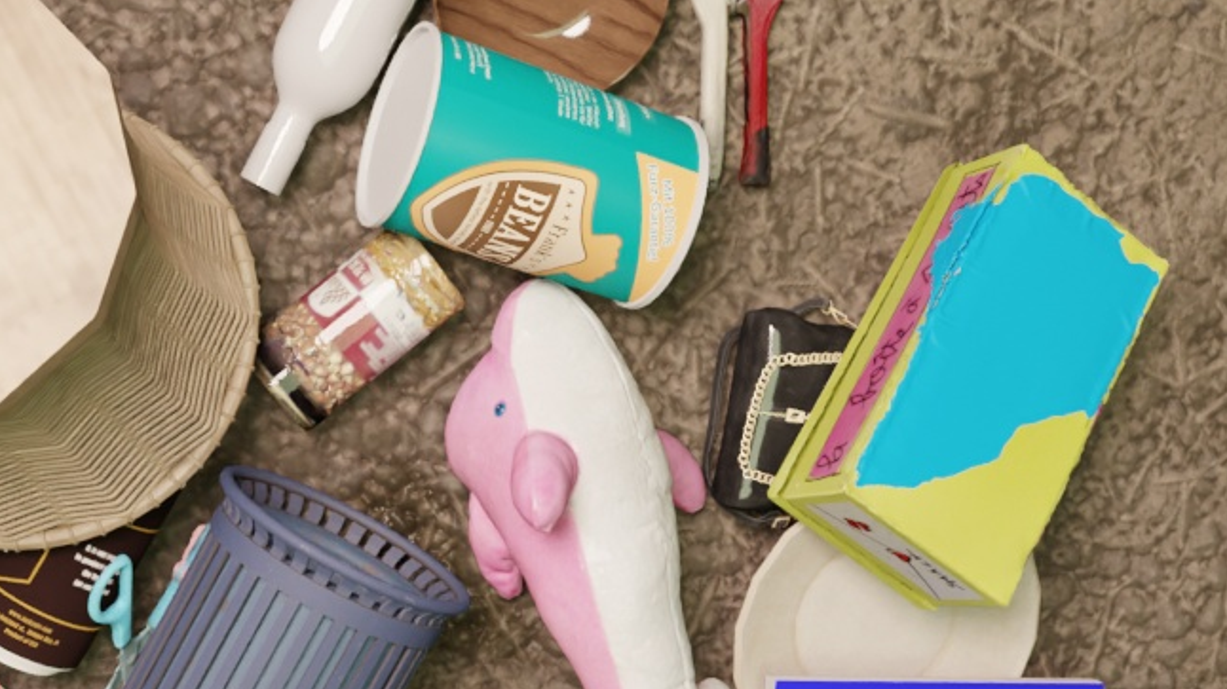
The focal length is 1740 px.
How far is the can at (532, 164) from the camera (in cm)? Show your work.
Edges: (370, 116), (701, 220)
Real size ≈ 17.0 cm
Apparent size = √((701 - 370)² + (220 - 116)²) = 347 px
Distance from the camera = focal length · real size / apparent size = 1740 · 17.0 / 347 = 85.2 cm
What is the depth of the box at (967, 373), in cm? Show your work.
Edges: (1082, 194), (873, 573)
Real size ≈ 22.9 cm
Apparent size = √((1082 - 873)² + (573 - 194)²) = 433 px
Distance from the camera = focal length · real size / apparent size = 1740 · 22.9 / 433 = 92.0 cm
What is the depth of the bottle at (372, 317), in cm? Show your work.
Edges: (269, 393), (435, 259)
Real size ≈ 10.9 cm
Apparent size = √((435 - 269)² + (393 - 259)²) = 213 px
Distance from the camera = focal length · real size / apparent size = 1740 · 10.9 / 213 = 89.0 cm
